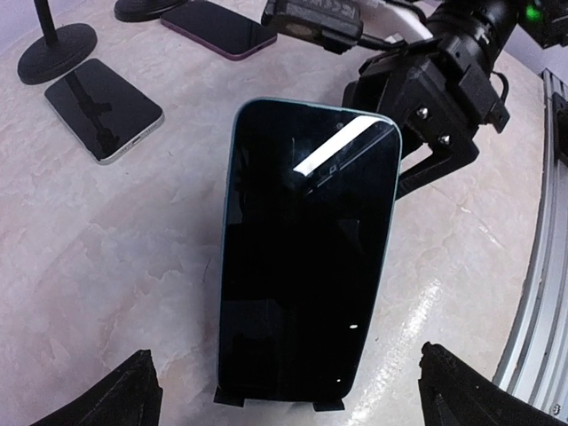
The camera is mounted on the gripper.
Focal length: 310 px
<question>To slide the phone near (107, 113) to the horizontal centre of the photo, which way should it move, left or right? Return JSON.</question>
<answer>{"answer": "right"}</answer>
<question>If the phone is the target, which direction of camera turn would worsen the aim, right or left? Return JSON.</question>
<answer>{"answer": "right"}</answer>
